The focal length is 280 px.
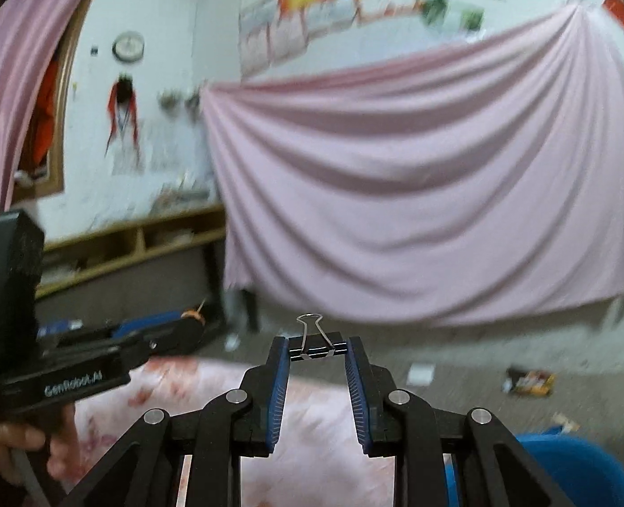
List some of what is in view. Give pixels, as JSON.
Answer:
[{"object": "blue bin", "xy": [584, 485]}]

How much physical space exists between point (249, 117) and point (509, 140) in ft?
3.40

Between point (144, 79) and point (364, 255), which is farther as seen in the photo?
point (144, 79)

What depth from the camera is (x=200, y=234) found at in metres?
1.19

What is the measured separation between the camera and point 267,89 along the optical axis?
1.03 meters

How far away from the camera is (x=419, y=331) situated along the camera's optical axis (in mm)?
1010

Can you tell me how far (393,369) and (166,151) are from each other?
1.55 m

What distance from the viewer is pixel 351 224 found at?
991 mm

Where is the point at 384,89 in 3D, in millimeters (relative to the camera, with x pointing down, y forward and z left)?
(-576, 813, -248)

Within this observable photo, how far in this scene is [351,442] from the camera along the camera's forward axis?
0.20 meters

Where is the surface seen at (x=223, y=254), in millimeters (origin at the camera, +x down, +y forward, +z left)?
(1, 1491, 496)

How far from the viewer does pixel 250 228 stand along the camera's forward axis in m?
1.17

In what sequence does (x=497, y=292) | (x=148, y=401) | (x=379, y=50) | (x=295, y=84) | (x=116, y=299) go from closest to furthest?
(x=148, y=401), (x=497, y=292), (x=379, y=50), (x=295, y=84), (x=116, y=299)

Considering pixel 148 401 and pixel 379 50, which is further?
pixel 379 50

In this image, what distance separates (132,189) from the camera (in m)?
1.13

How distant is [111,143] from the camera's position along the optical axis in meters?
1.00

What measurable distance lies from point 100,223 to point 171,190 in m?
0.39

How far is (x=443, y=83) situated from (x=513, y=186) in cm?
40.3
